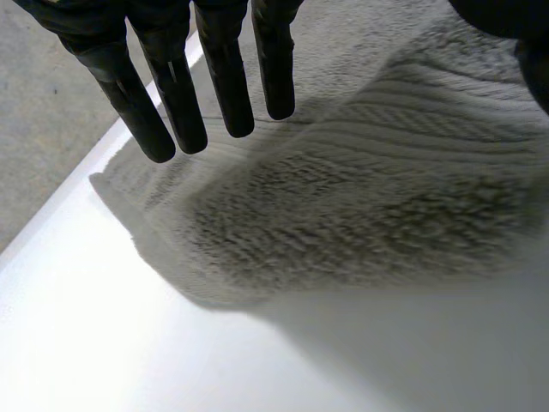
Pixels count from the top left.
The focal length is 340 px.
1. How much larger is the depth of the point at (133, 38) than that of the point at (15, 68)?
8.0 cm
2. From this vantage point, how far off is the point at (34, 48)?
53.8 cm
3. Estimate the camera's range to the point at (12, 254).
48.2 cm
